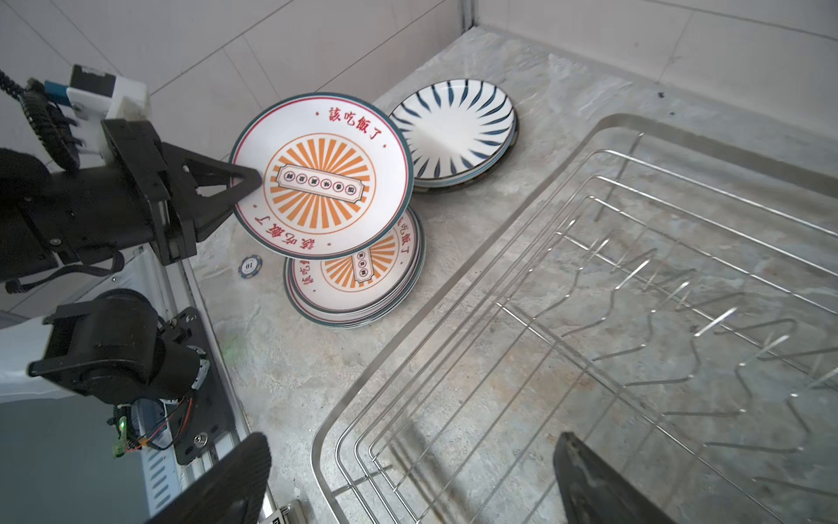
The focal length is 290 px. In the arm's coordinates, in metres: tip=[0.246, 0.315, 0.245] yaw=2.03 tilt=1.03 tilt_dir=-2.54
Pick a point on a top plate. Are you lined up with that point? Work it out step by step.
Top plate: pixel (324, 146)
Going straight down, the gripper lands at: (460, 464)
Gap right in the picture ≈ -0.116 m
Gap up in the picture ≈ 0.280 m
Picture right, in the arm's axes = (cos(yaw), sin(yaw)) = (cos(2.03), sin(2.03)) = (-0.443, 0.896)
Picture up, in the arm's axes = (-sin(yaw), cos(yaw)) = (-0.896, -0.443)
Move = gap right × picture right + gap up × picture up = -0.116 × (-0.443, 0.896) + 0.280 × (-0.896, -0.443) = (-0.199, -0.228) m
New position = tip + move = (0.246, 0.315) + (-0.199, -0.228) = (0.047, 0.087) m
Distance to move = √((-0.199)² + (-0.228)²) = 0.303 m
Lined up (within 0.02 m)? 0.303 ≥ 0.02, so no
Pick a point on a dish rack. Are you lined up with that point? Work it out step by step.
Dish rack: pixel (633, 321)
Going straight down, the gripper lands at: (460, 464)
Gap right in the picture ≈ 0.186 m
Gap up in the picture ≈ 0.120 m
Picture right, in the arm's axes = (cos(yaw), sin(yaw)) = (cos(2.03), sin(2.03)) = (-0.443, 0.896)
Picture up, in the arm's axes = (-sin(yaw), cos(yaw)) = (-0.896, -0.443)
Move = gap right × picture right + gap up × picture up = 0.186 × (-0.443, 0.896) + 0.120 × (-0.896, -0.443) = (-0.190, 0.113) m
New position = tip + move = (0.246, 0.315) + (-0.190, 0.113) = (0.056, 0.428) m
Distance to move = √((-0.190)² + 0.113²) = 0.221 m
Lined up (within 0.02 m)? 0.221 ≥ 0.02, so no
